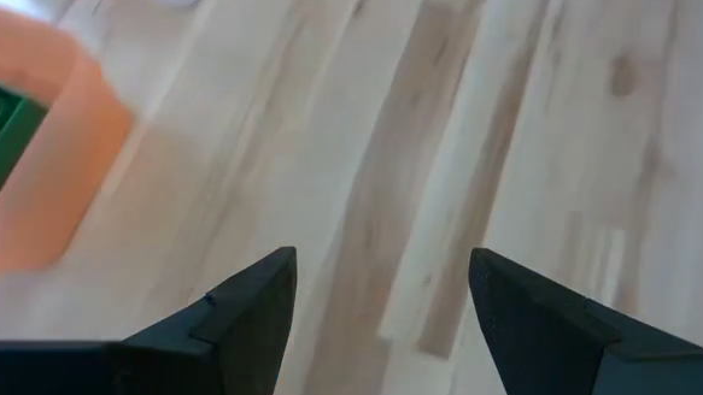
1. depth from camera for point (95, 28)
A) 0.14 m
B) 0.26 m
B
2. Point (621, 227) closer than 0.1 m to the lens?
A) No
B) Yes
A
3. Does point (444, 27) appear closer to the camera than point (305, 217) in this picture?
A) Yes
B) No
B
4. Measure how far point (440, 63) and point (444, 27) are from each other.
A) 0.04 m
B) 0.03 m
B
